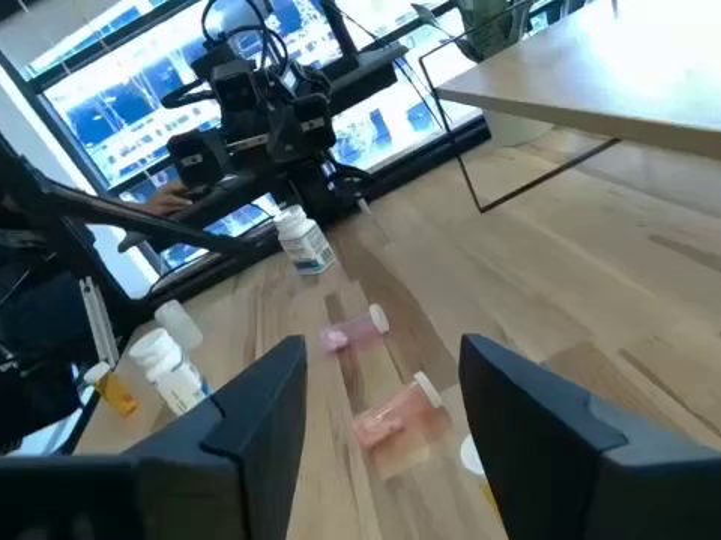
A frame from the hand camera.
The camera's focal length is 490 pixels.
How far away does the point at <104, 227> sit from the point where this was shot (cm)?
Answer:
74.4 cm
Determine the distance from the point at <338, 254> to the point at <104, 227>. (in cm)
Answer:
38.8 cm
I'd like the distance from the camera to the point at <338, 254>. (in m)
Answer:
0.640 m
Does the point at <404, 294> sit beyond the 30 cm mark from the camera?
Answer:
Yes
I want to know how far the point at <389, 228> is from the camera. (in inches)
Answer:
24.8 in
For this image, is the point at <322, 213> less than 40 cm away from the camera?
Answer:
No
